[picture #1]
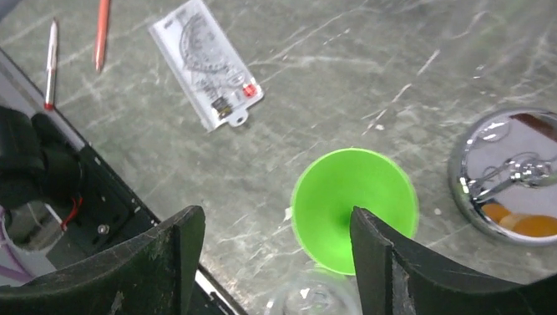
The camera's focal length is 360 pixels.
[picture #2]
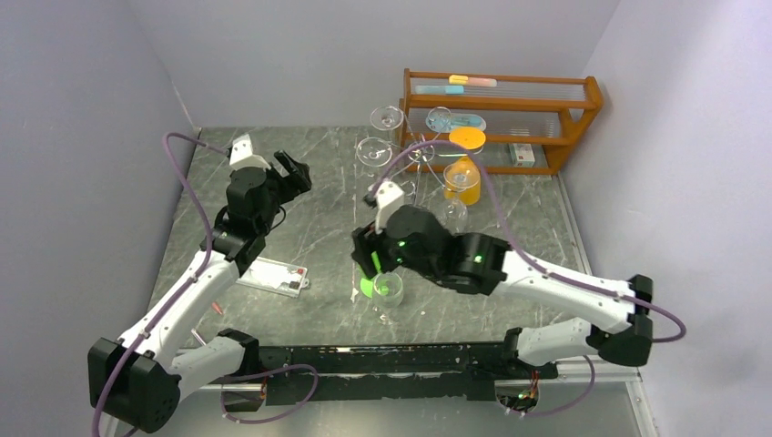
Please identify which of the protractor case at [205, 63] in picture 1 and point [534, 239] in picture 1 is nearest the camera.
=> point [534, 239] in picture 1
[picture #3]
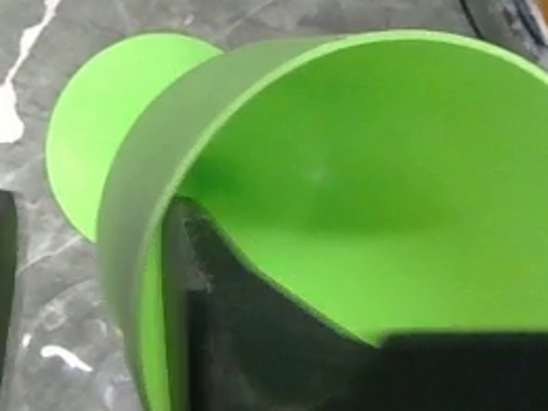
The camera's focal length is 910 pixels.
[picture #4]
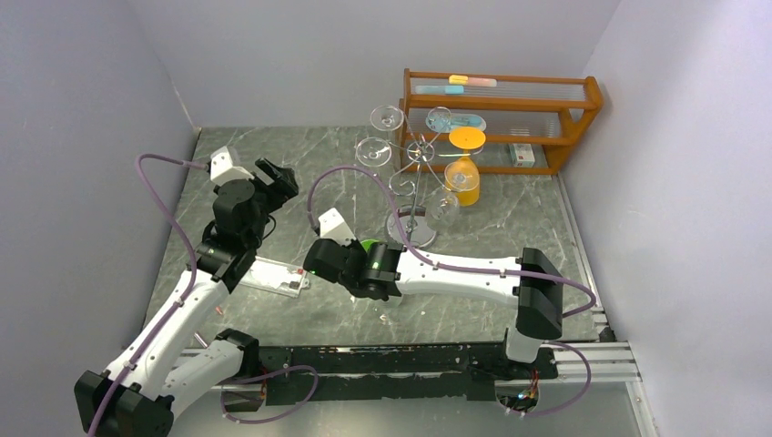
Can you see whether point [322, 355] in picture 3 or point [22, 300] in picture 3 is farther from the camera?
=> point [22, 300] in picture 3
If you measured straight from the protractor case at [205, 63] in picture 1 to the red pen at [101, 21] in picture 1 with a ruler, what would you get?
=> 0.168 m
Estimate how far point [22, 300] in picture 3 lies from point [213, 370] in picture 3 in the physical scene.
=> 0.223 m
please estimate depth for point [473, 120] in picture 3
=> 0.165 m
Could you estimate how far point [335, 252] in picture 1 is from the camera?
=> 0.247 m
